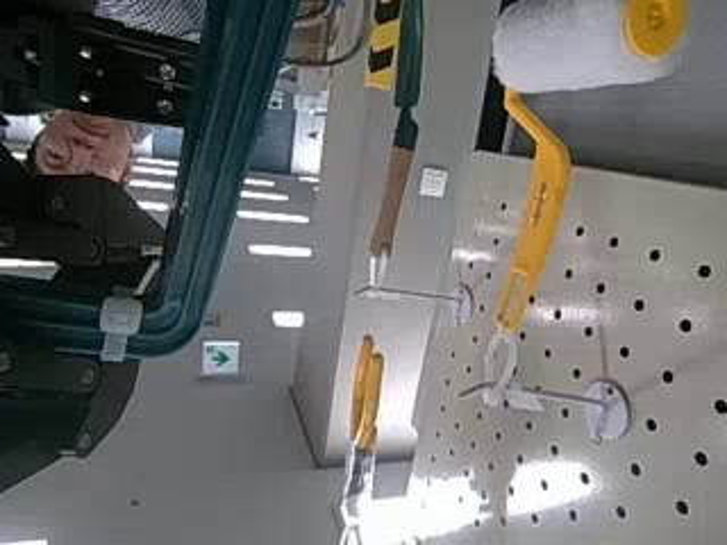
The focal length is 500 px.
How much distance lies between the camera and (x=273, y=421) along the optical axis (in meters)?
2.679

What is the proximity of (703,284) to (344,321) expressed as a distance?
1.979 metres

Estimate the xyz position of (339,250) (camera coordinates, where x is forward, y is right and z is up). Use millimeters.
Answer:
(2296, -109, 100)

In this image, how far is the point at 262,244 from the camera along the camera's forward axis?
333.2 cm

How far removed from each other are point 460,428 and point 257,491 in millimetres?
2043

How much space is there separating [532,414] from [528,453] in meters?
0.029

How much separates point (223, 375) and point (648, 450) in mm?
2814

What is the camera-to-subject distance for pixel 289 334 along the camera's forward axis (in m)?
3.067

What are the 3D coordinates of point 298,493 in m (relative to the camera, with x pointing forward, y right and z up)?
(2.244, -0.295, -1.016)

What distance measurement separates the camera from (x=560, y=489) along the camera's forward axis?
0.319m

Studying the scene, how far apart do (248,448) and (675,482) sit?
8.033ft

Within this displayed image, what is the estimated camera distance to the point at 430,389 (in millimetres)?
492

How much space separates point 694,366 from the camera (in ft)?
0.779

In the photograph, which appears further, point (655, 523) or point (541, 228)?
point (655, 523)

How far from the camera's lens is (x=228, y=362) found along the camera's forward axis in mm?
2902

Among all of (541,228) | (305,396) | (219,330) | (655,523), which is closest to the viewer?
(541,228)

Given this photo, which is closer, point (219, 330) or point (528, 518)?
point (528, 518)

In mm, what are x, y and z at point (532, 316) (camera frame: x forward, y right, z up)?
(352, 122, -32)

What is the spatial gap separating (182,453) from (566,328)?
2392 millimetres

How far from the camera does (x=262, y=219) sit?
3466 millimetres

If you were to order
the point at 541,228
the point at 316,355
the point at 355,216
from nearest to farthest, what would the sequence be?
the point at 541,228 → the point at 355,216 → the point at 316,355

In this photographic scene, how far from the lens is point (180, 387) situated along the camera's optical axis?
9.144 ft

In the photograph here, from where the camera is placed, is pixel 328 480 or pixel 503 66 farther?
pixel 328 480
